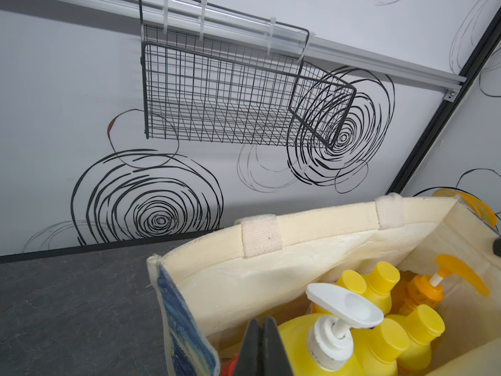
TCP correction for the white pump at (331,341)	57 mm right; 94 mm down.
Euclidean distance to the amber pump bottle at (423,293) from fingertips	285 mm.
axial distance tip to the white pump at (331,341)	54 mm.
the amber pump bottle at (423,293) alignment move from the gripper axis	201 mm right; 144 mm down.
